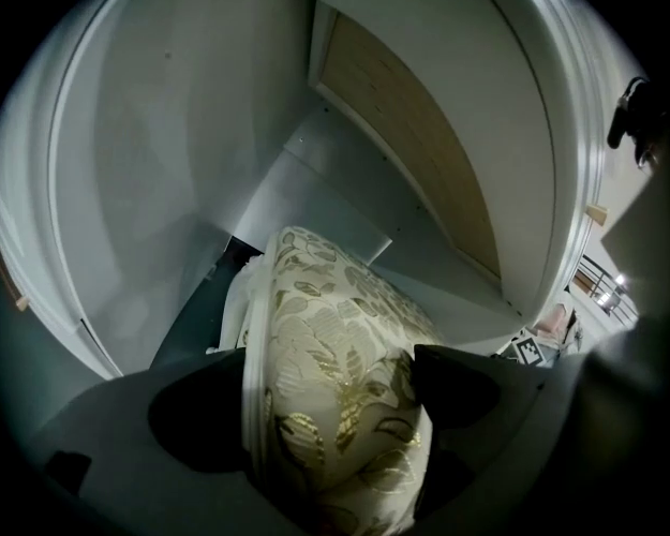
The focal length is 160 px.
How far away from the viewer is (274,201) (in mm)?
551

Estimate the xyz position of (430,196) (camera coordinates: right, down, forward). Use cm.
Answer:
(20.7, -15.5, 30.5)

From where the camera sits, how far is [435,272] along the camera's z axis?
1.557 ft

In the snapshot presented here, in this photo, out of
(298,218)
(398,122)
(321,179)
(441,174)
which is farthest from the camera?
(298,218)

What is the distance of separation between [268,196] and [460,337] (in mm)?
746

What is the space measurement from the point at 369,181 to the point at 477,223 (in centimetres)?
41.5

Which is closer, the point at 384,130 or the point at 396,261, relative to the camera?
the point at 384,130

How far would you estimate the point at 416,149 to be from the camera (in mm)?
204

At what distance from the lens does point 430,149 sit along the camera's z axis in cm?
18.0

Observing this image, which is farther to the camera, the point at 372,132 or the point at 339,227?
the point at 339,227

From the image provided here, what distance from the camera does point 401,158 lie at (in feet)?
0.86

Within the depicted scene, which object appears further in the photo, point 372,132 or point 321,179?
point 321,179

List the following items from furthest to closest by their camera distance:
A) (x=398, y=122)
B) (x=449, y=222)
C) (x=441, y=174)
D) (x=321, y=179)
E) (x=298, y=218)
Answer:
(x=298, y=218) → (x=321, y=179) → (x=449, y=222) → (x=441, y=174) → (x=398, y=122)

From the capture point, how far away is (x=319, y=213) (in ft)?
1.98

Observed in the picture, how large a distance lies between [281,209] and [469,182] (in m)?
0.57

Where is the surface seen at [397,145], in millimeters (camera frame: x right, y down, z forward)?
(109, -216, 233)

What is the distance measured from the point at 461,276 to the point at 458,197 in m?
0.27

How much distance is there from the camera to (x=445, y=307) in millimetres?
412

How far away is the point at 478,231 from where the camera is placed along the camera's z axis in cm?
24.6

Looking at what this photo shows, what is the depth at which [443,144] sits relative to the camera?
0.498 feet

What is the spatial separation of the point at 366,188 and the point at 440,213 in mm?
314

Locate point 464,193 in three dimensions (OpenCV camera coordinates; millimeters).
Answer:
(205, -118, 202)

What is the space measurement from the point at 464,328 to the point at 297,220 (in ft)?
2.14
